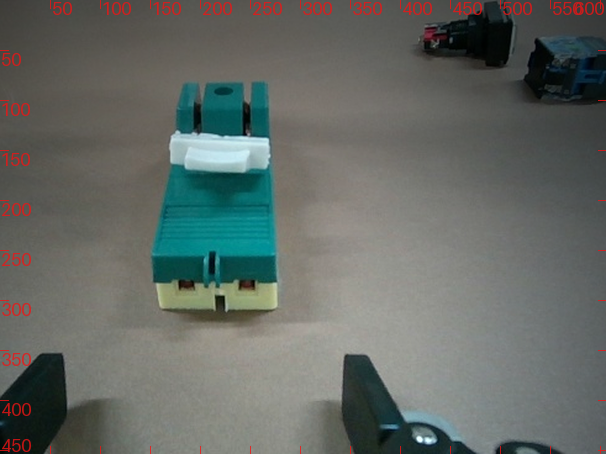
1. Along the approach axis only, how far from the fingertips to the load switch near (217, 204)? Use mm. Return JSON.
{"value_mm": 22}
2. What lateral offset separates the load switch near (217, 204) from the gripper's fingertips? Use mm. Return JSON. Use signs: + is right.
{"right_mm": 4}
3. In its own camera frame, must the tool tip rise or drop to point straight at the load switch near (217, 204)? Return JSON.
{"value": "up"}
